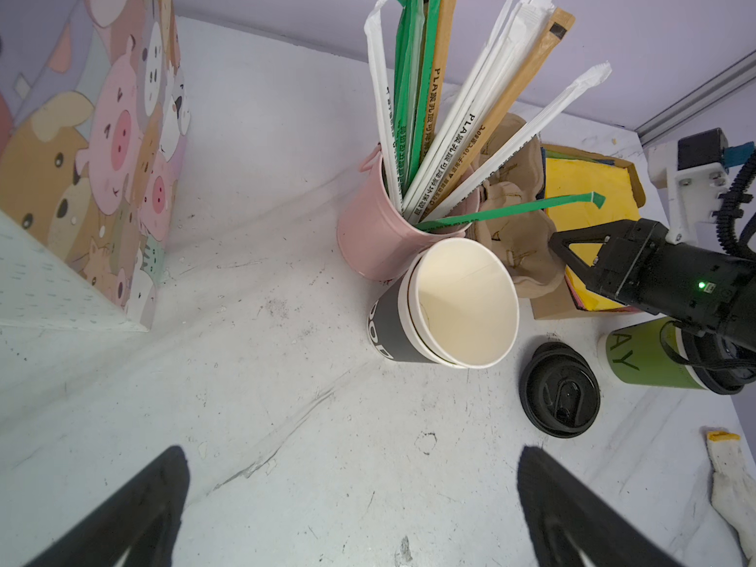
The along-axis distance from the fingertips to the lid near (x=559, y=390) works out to 20.9 cm.
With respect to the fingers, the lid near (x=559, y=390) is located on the right.
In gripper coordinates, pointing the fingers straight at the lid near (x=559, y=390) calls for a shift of 22.1 cm to the right and 17.7 cm down.
